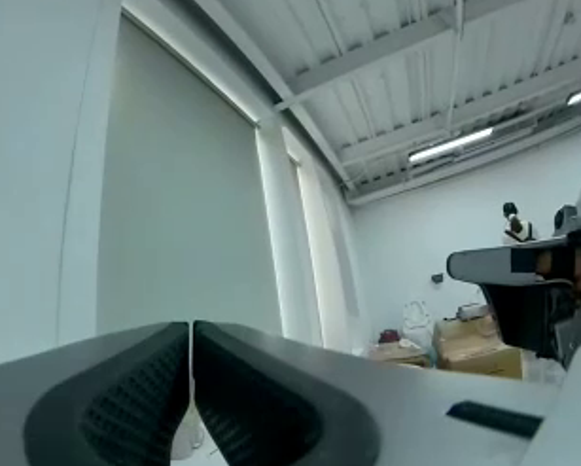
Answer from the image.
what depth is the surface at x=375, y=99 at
315.7cm

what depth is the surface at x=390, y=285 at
522.3cm

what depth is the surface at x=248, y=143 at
220.5cm

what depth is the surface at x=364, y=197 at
544.1cm

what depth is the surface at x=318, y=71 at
239.2cm

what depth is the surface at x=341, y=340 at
274.9cm

